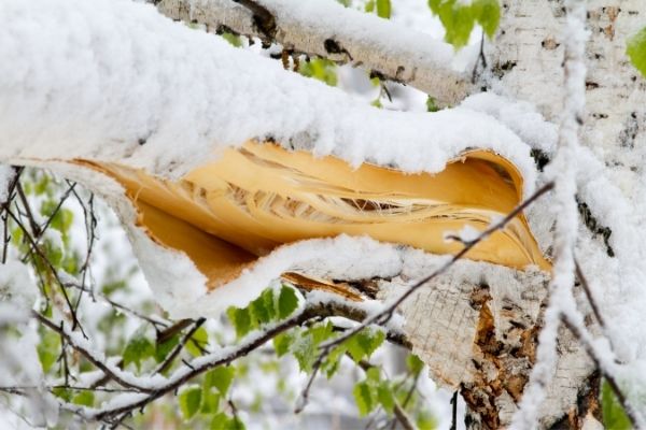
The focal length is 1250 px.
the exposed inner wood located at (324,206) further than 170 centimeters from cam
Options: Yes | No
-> No
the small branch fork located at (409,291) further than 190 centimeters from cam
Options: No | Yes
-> No
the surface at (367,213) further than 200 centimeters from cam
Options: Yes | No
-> No
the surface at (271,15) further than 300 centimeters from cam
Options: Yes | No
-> No
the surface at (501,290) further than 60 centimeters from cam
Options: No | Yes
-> Yes
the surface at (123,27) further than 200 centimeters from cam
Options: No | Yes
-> No
